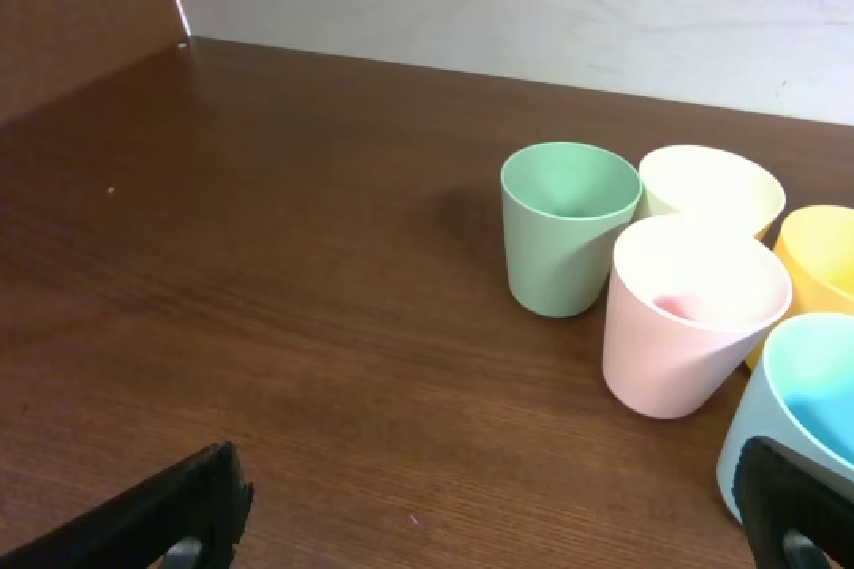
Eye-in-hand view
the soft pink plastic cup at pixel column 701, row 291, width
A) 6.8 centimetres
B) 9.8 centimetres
B

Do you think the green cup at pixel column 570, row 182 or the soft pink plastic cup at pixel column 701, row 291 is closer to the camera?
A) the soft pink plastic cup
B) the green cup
A

